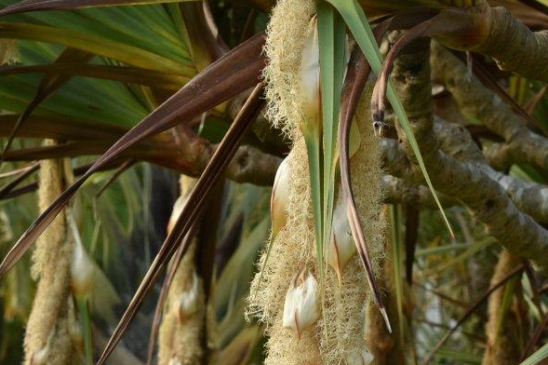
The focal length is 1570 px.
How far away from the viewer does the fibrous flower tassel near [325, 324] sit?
Close to 4.1 ft.

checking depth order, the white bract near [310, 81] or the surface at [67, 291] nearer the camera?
The white bract near [310, 81].

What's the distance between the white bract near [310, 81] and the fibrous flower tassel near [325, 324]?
Straight line: 0.7 ft.

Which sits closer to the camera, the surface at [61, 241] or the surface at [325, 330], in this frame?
Should be the surface at [325, 330].

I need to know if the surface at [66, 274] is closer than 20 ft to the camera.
Yes

